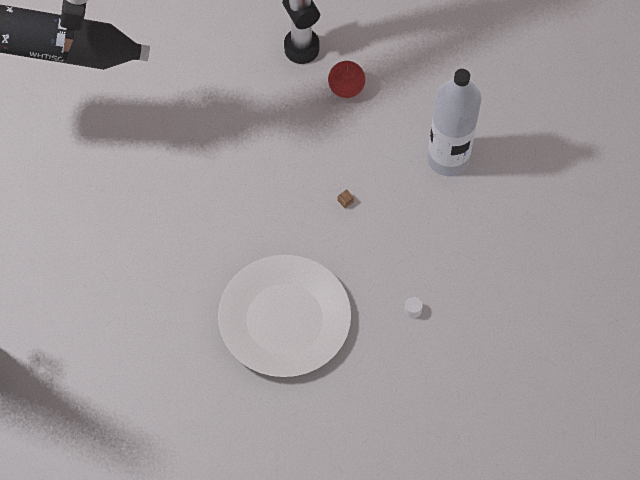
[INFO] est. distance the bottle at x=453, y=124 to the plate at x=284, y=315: 0.5 m
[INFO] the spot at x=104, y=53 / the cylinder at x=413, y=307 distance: 0.8 m
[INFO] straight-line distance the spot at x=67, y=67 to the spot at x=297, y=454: 1.0 m
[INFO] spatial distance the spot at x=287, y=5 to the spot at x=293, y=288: 0.6 m
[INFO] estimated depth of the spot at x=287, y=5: 2.9 m
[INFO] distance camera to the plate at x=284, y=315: 2.8 m
